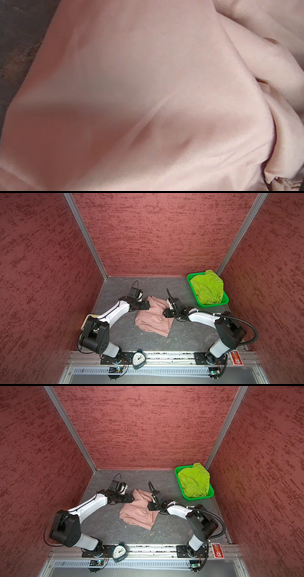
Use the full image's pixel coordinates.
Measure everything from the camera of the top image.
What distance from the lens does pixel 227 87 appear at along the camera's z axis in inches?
6.96

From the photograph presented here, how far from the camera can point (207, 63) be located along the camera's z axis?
0.17m

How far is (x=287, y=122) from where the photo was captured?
0.21m

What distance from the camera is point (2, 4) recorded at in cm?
15.4

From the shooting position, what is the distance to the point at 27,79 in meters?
0.15

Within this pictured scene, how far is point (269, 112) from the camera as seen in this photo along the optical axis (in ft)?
0.65

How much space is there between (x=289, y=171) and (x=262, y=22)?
111mm

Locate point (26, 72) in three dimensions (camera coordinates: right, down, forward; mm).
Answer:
(-85, -15, 163)

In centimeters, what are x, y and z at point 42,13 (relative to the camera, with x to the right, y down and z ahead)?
(-7.5, -5.2, 16.5)

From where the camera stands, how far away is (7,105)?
158mm

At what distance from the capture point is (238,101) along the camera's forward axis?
0.594ft

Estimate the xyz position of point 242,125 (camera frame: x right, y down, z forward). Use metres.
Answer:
(0.058, 0.018, 0.184)

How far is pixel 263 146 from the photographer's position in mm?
204

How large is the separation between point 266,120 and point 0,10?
19.2 cm
